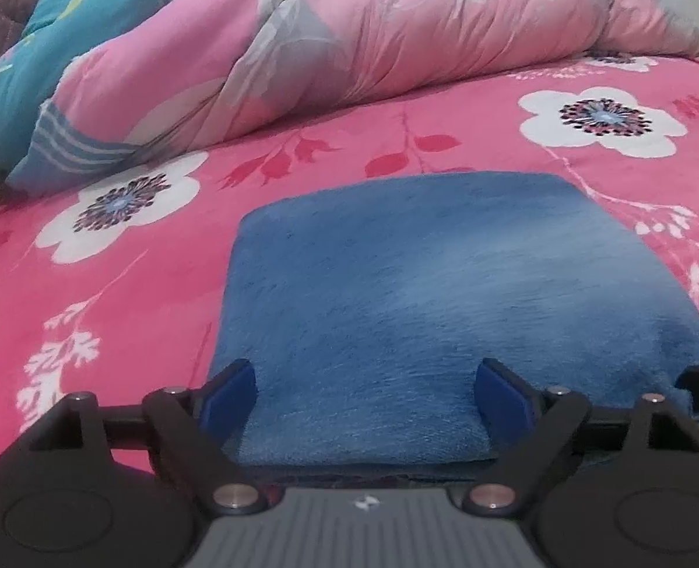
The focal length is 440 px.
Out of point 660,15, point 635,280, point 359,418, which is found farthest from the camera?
point 660,15

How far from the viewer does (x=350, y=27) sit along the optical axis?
50.5cm

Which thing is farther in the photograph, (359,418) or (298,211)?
(298,211)

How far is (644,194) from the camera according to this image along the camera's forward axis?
30.0cm

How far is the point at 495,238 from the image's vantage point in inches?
8.75

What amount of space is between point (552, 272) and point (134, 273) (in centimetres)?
31.9

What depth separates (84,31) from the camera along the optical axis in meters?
0.464

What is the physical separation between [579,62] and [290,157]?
59.7 cm

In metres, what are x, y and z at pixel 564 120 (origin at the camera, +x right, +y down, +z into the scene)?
(0.258, -0.196, 0.452)

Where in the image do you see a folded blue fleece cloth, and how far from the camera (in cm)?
(449, 288), 19.4 cm

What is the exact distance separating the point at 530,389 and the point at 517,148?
368 millimetres

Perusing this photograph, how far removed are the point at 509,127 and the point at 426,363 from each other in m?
0.395

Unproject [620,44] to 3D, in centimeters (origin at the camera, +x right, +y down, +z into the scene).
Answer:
(57.9, -51.1, 69.7)

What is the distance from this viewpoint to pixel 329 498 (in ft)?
0.204

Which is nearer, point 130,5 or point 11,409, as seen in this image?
point 11,409

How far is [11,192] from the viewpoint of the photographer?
0.590m

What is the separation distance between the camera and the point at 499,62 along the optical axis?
23.96 inches

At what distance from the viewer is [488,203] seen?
0.250 metres
